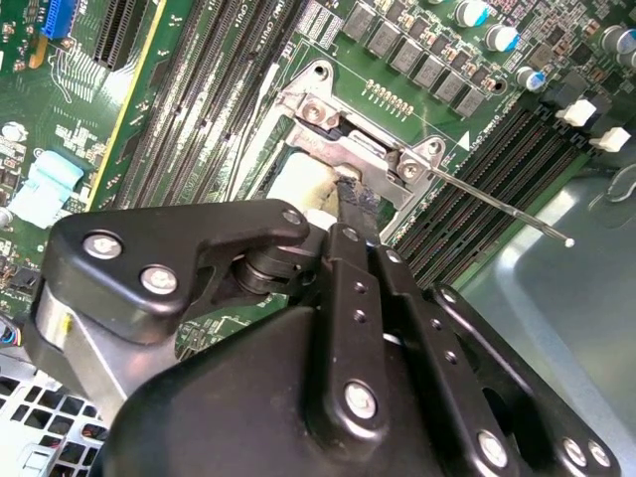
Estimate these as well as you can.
Which sits closer to the camera, the surface at (x=541, y=443) or the surface at (x=162, y=463), in this frame?
Between the surface at (x=541, y=443) and the surface at (x=162, y=463), the one more in the foreground is the surface at (x=162, y=463).
Camera-to-surface at (x=350, y=231) range, in centimeters?
The depth of the surface at (x=350, y=231) is 12.4 cm.
What's the depth of the surface at (x=121, y=126) in this frame, in centimeters?
The surface at (x=121, y=126) appears at a camera distance of 12.6 cm.
Which of the surface at (x=85, y=260) or the surface at (x=238, y=60) is the shorter distance from the camera?
Between the surface at (x=85, y=260) and the surface at (x=238, y=60), the one more in the foreground is the surface at (x=85, y=260).
Is the surface at (x=362, y=392) at less than 14 cm from the camera? True or false?
true
Give me the direct distance from the surface at (x=121, y=126) to the surface at (x=162, y=463). Measure in centimeters.
Measured point to point, the surface at (x=121, y=126) and the surface at (x=162, y=463) are 11.0 cm apart.
